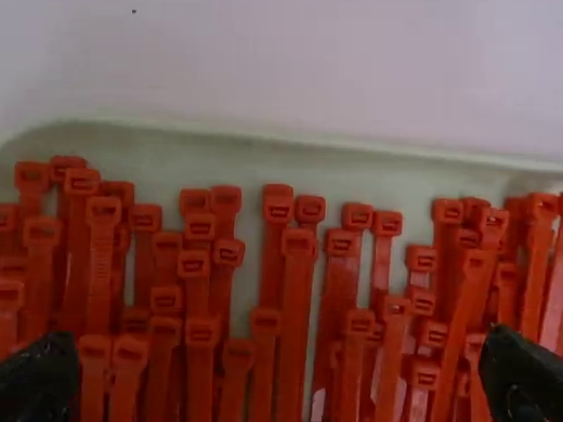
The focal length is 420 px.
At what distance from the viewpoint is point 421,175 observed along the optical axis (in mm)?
144

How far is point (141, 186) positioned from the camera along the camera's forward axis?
0.429 ft

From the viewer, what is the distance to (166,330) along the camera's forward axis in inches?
4.88

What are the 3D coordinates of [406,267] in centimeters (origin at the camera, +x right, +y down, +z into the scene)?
(4.2, 1.9, 14.3)

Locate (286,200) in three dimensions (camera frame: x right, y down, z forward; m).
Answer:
(0.001, -0.003, 0.130)

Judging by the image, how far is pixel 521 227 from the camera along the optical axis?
142 mm

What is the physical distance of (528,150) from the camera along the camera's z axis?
0.500ft

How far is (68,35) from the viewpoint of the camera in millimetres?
132

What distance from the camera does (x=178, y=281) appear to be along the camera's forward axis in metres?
0.128

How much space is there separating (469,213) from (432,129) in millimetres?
32

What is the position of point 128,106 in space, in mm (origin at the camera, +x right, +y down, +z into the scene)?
(-49, -34, 134)

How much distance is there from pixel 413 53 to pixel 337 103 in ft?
0.111

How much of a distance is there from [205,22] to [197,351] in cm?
10.5

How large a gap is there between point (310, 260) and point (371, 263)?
0.024 metres

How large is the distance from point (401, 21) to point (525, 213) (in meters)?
0.079

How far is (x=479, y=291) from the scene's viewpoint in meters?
0.139

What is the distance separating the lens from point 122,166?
0.130 metres

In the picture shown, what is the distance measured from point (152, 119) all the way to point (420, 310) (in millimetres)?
106
